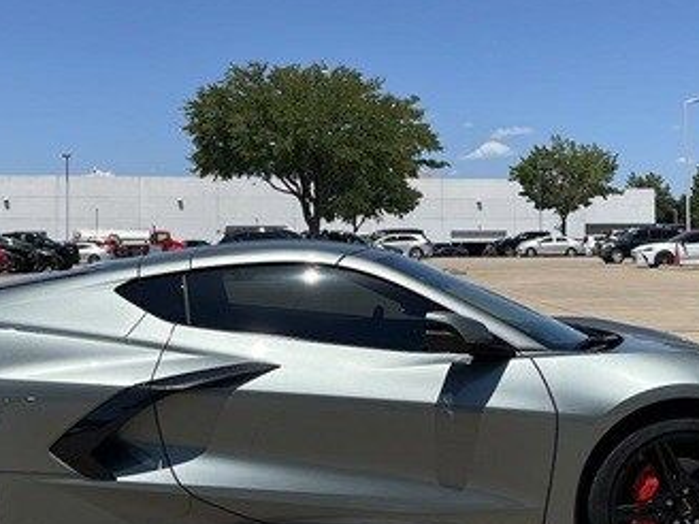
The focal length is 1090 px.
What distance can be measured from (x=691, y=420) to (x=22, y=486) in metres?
2.50

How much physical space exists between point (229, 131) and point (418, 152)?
33.5 feet

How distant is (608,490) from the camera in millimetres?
4120

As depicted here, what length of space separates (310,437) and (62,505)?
960mm

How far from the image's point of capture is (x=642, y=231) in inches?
2025

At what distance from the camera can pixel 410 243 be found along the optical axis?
197ft

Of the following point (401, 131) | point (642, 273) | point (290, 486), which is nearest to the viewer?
point (290, 486)

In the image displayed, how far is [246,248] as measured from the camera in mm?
4507

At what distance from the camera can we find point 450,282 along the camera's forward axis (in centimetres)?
449

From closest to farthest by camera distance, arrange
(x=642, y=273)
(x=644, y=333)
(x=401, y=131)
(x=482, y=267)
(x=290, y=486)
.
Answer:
1. (x=290, y=486)
2. (x=644, y=333)
3. (x=642, y=273)
4. (x=482, y=267)
5. (x=401, y=131)

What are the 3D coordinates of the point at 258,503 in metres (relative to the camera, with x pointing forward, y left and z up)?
(4.07, 0.34, -0.89)

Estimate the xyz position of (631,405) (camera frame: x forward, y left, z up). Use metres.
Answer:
(4.11, -1.03, -0.52)

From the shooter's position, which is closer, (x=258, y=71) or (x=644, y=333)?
(x=644, y=333)

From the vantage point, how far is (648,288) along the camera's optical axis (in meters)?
25.4

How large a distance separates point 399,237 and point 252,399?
5809 cm

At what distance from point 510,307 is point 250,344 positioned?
1.12 metres

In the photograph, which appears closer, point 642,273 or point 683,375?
point 683,375

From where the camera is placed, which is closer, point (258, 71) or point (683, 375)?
point (683, 375)

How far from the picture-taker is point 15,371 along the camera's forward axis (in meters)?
4.11

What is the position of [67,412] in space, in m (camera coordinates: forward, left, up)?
(4.07, 1.06, -0.56)

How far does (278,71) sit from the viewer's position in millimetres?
54446

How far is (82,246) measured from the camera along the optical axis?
57629mm

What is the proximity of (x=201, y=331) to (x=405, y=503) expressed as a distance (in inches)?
39.5
